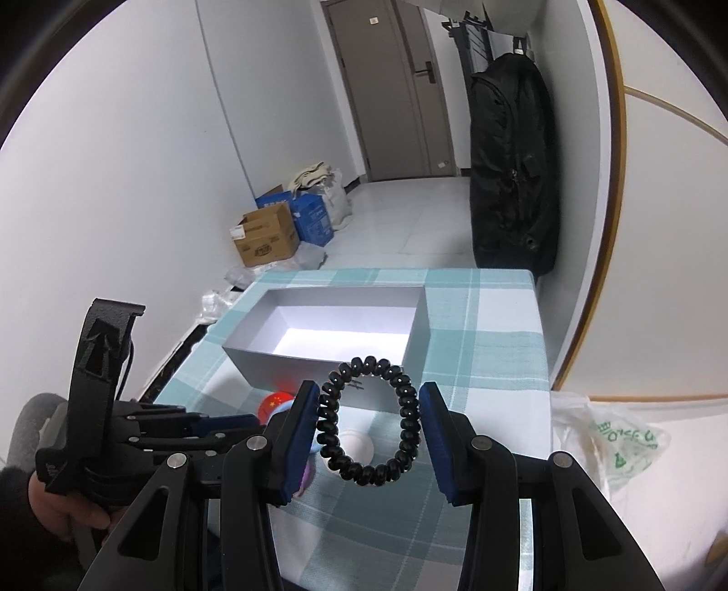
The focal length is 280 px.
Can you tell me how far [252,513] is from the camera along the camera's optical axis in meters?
0.05

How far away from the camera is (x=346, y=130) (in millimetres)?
2151

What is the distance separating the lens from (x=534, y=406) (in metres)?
0.19

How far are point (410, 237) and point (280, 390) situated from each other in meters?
1.28

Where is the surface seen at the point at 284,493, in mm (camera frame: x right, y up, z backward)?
(-23, -47, -61)

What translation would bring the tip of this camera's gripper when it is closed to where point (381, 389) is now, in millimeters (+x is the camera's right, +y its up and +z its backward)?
(7, -18, -75)

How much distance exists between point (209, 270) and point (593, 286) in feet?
4.40

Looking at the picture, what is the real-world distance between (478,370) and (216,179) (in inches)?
53.93

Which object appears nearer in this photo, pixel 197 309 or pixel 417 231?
pixel 197 309

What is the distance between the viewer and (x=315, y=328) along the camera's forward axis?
12.98 inches

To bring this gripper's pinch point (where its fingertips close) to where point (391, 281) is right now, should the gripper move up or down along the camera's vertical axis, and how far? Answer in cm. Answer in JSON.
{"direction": "up", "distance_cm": 8.3}

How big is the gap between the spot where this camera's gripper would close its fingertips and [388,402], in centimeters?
9.2

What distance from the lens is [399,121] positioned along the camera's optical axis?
200.9 cm

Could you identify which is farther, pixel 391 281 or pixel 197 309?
pixel 197 309

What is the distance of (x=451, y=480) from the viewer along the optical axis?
0.06m

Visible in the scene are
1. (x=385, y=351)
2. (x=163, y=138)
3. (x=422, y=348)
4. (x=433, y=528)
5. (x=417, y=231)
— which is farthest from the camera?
(x=417, y=231)

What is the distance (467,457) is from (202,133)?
4.816 feet

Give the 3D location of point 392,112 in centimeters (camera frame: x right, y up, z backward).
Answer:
(19.1, 176.3, -196.7)

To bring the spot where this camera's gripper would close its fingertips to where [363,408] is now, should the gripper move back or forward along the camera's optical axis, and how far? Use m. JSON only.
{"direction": "forward", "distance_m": 0.105}

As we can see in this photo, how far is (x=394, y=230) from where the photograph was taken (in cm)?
150.7

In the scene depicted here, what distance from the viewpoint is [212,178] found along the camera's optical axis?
41.25 inches

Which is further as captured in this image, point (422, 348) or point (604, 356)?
point (604, 356)

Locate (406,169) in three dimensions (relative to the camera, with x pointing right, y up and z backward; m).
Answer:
(0.331, 1.341, -2.314)

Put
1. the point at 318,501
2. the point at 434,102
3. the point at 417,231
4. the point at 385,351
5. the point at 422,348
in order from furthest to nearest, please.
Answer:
the point at 434,102
the point at 417,231
the point at 385,351
the point at 422,348
the point at 318,501

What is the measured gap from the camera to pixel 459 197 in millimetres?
1759

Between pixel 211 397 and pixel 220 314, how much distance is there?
934 millimetres

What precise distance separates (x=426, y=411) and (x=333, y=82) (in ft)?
9.01
